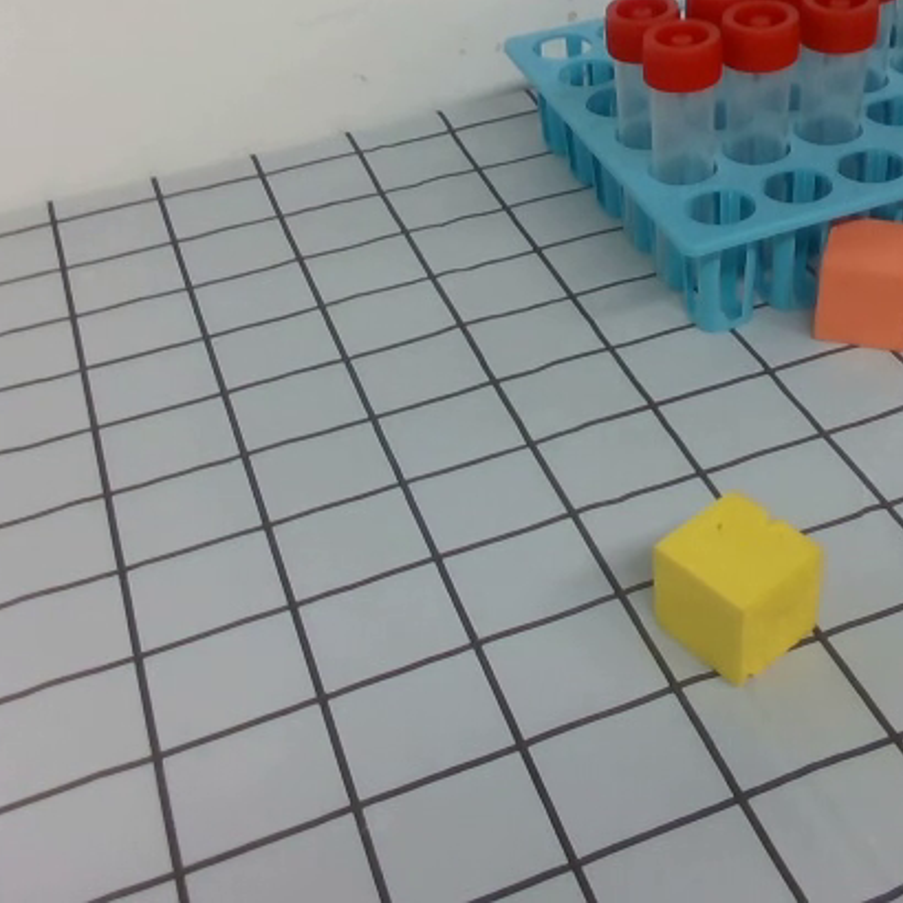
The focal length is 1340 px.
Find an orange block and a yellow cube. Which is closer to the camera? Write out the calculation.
Orange block: pixel (868, 274), depth: about 49.7 cm
Yellow cube: pixel (736, 573), depth: about 37.7 cm
Comparison: 37.7 < 49.7
Answer: yellow cube
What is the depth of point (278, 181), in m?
0.645
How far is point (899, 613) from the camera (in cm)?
40.8
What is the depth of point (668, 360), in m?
0.516
